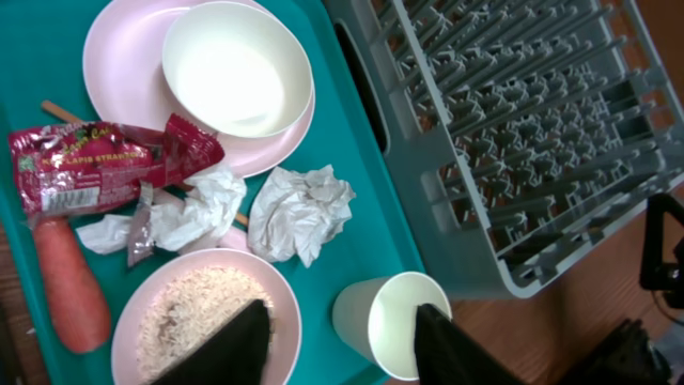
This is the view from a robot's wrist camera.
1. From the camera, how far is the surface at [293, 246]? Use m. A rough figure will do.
roughly 0.28 metres
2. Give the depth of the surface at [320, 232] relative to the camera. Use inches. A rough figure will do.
roughly 12 inches
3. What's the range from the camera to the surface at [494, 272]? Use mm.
roughly 296 millimetres
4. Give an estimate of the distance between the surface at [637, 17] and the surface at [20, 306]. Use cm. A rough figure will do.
roughly 84 centimetres
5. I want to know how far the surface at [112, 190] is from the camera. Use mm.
roughly 239 millimetres
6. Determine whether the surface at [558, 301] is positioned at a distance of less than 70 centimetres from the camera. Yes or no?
yes
